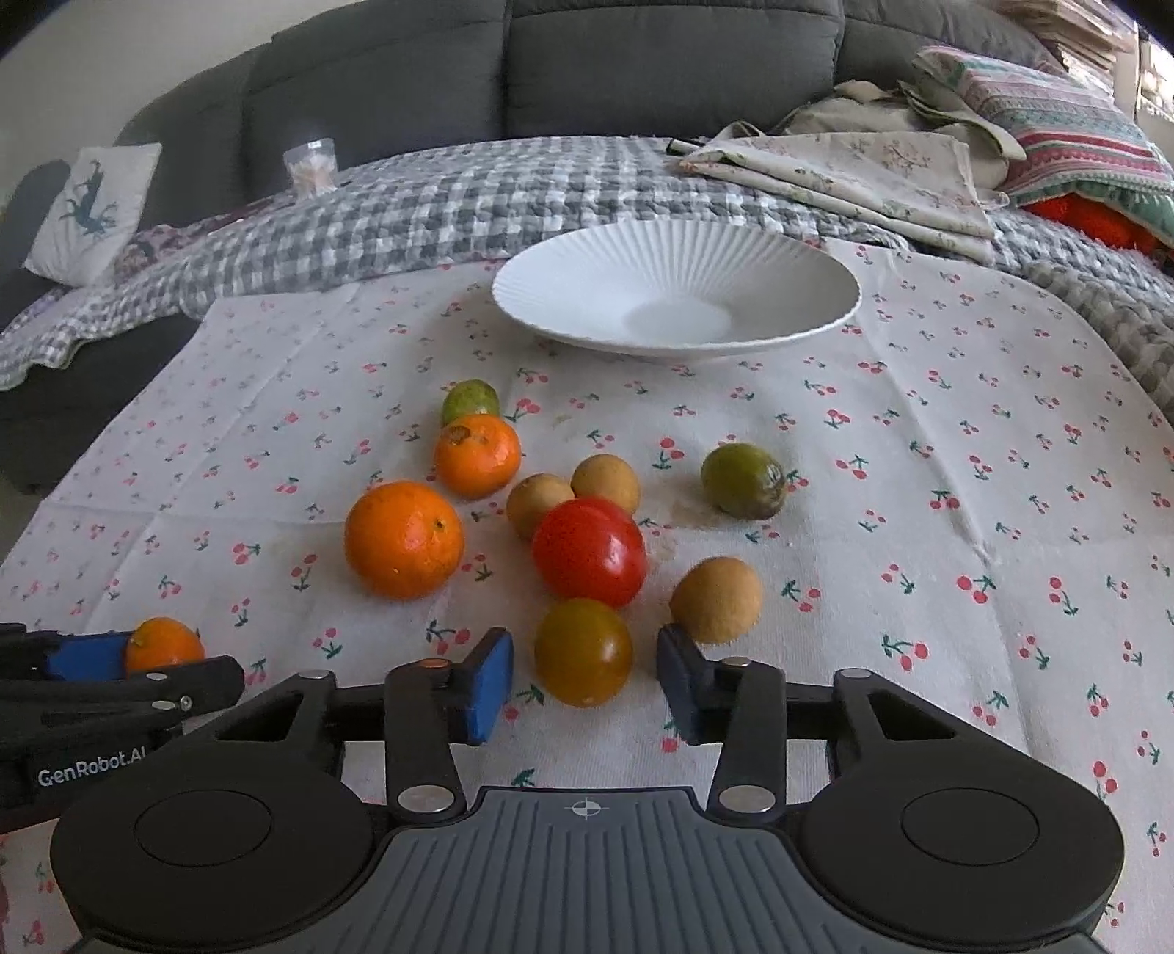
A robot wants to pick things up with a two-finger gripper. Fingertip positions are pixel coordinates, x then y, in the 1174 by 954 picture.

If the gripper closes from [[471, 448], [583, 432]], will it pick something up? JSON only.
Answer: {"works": false, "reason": "finger_hits_object"}

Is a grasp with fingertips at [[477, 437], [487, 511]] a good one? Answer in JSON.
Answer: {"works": true}

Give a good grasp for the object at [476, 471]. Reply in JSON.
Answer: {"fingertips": [[409, 492], [556, 456]]}

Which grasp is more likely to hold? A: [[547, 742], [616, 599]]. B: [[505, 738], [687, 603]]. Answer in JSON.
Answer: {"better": "A", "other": "blocked"}

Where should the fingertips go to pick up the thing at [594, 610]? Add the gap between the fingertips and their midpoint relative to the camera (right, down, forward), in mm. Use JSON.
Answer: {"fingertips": [[500, 681], [666, 648]], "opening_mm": 50, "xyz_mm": [-1, 47, 158]}

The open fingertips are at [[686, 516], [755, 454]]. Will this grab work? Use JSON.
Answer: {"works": true}

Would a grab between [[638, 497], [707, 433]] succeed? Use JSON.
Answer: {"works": false, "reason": "misses"}

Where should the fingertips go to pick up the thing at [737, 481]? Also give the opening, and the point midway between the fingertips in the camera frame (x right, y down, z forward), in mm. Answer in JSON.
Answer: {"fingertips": [[669, 459], [814, 534]], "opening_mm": 66, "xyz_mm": [57, -5, 202]}

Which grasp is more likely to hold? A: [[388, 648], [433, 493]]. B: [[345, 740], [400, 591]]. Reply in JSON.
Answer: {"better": "A", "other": "finger_hits_object"}

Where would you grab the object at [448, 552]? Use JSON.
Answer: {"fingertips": [[348, 606], [486, 532]]}

